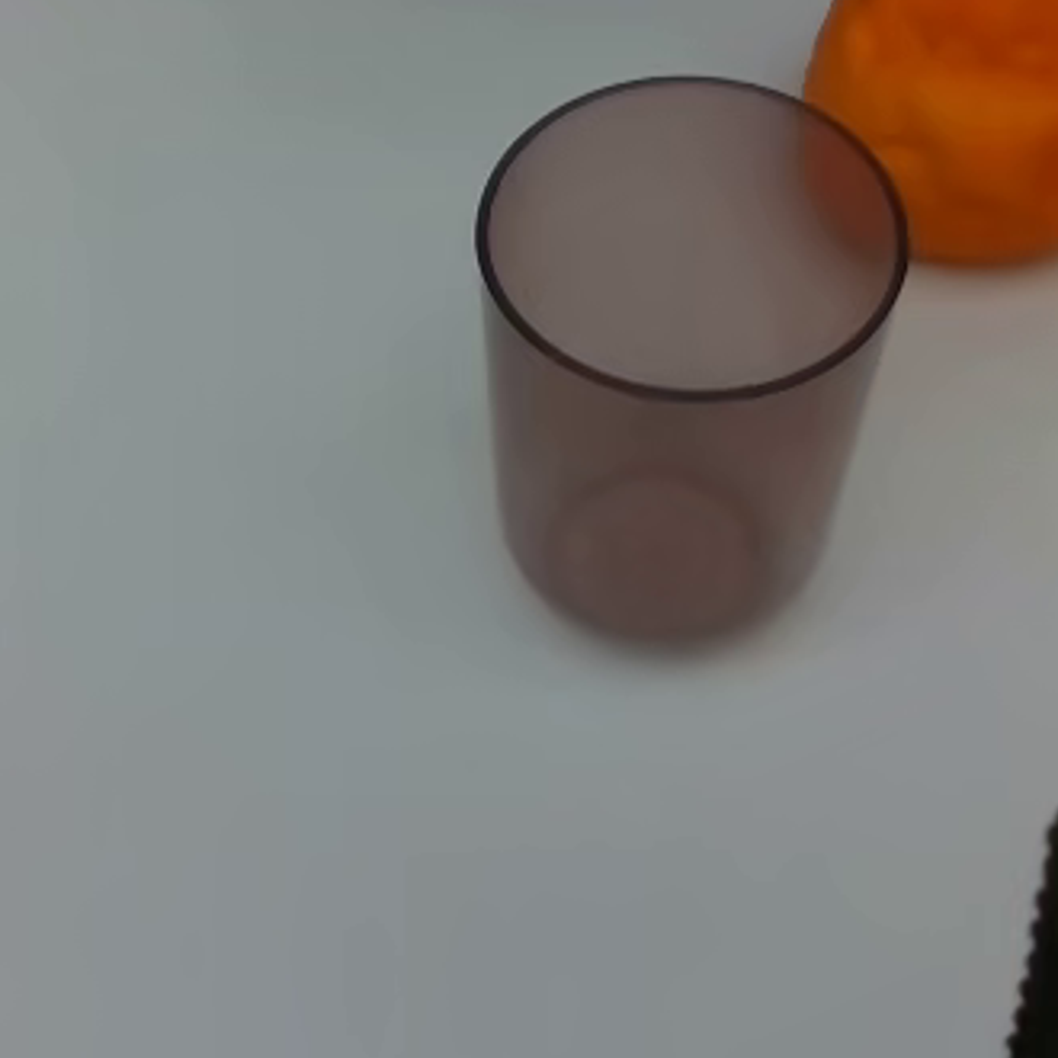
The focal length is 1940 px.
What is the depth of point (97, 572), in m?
0.41
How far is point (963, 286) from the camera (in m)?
0.44
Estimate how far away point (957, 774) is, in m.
0.38
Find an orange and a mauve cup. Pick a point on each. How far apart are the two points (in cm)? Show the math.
Orange: pixel (989, 56), depth ≈ 41.7 cm
Mauve cup: pixel (687, 238), depth ≈ 37.6 cm
Difference in the image plane ≈ 8.2 cm
Depth difference = 41.7 − 37.6 = 4.1 cm
Distance = √(difference in the image plane² + depth difference²) = √(8.2² + 4.1²) = 9.2 cm
